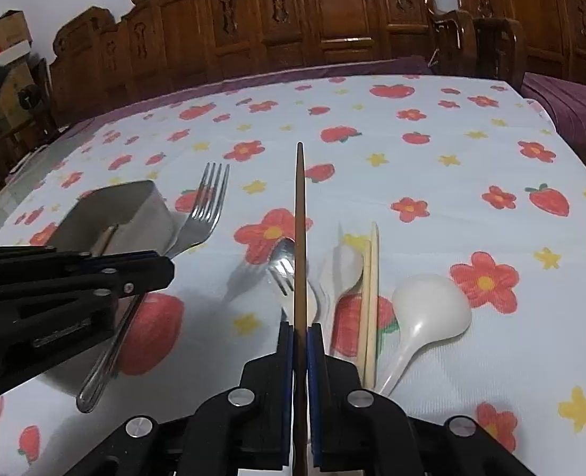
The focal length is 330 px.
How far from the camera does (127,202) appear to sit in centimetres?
32.8

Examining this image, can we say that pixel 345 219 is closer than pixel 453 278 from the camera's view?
No

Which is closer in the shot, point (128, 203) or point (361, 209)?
point (361, 209)

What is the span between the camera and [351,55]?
3.616 ft

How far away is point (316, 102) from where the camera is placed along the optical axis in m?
0.518

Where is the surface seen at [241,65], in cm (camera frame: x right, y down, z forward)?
(-21.9, -72.7, 122.9)

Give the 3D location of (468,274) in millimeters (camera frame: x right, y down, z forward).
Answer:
(130, 26, 215)

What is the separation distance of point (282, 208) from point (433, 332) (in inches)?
7.37

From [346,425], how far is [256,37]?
1.401m

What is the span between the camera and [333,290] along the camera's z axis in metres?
0.216

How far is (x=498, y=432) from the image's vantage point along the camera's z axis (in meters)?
0.131

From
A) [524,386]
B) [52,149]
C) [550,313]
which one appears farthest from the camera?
[52,149]

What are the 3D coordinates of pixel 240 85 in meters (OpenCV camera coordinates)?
(-0.199, -0.575, 1.125)

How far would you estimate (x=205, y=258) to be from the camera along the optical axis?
282 mm

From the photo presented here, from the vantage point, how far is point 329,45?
1.105m

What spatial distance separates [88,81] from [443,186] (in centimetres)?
192.4

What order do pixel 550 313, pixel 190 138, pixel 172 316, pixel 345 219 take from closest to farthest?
1. pixel 550 313
2. pixel 172 316
3. pixel 345 219
4. pixel 190 138

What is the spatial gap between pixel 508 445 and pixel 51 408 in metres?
0.327

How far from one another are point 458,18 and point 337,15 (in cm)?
64.6

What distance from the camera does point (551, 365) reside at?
5.81 inches

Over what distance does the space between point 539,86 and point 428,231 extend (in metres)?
0.925

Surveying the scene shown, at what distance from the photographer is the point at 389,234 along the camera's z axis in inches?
10.29
